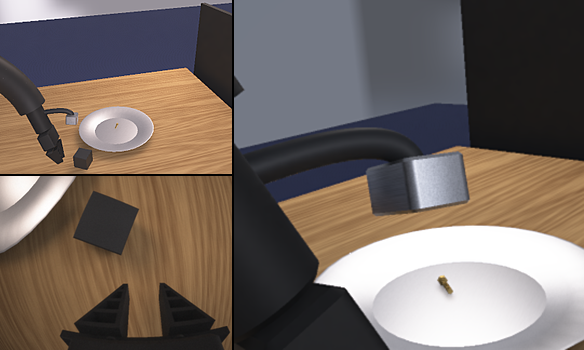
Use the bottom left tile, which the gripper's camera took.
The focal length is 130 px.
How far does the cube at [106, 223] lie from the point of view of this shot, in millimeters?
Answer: 104 mm
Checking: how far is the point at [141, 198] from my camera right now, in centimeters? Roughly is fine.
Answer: 14 cm
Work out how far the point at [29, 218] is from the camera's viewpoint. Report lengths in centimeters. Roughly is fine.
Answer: 12 cm
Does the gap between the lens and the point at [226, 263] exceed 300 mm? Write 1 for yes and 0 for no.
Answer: 0
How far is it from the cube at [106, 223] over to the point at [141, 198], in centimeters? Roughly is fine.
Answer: 7 cm
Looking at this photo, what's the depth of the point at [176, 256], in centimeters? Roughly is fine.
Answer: 16 cm
